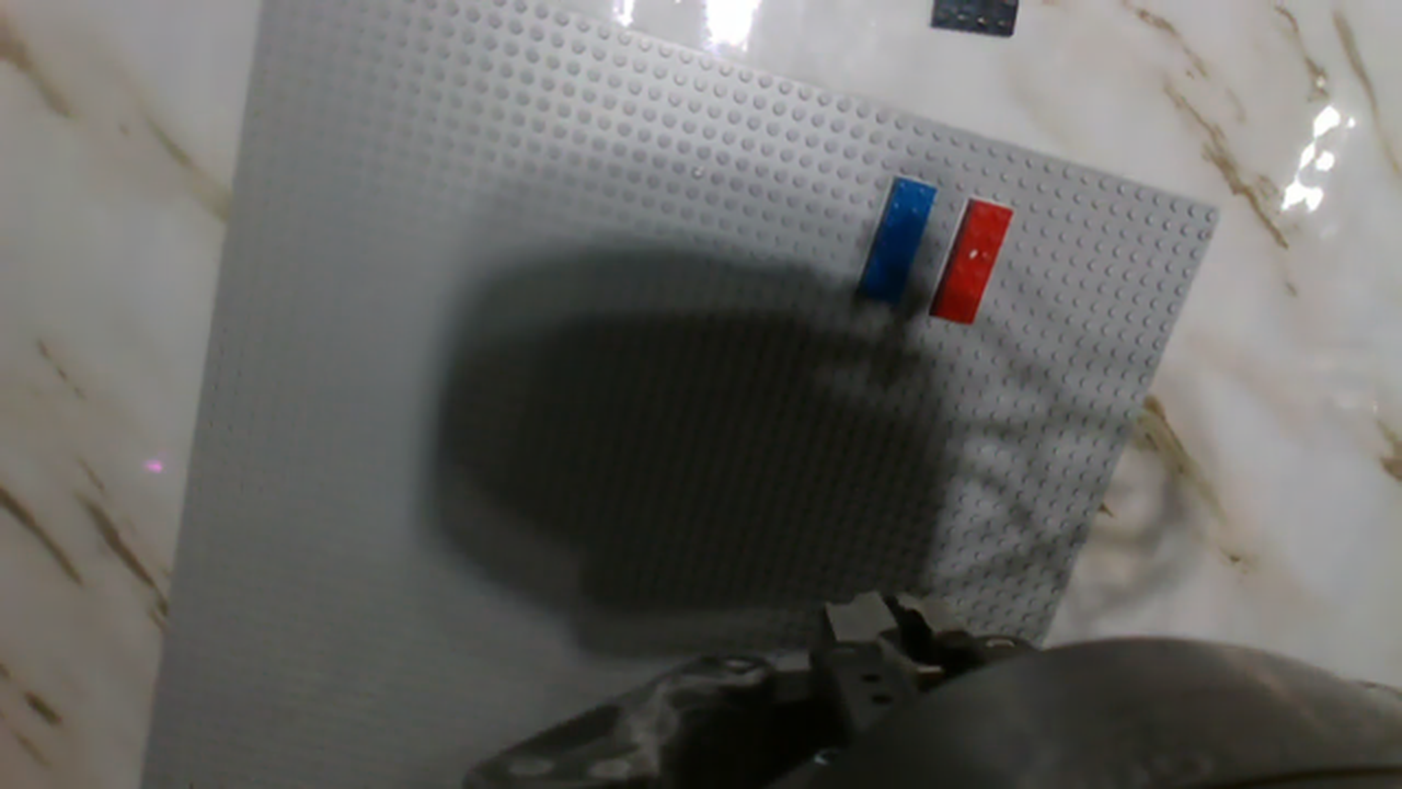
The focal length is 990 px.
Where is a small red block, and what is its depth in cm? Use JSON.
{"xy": [986, 222], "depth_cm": 39.6}
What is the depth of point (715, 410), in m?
0.420
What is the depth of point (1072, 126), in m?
0.397
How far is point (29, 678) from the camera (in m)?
0.438
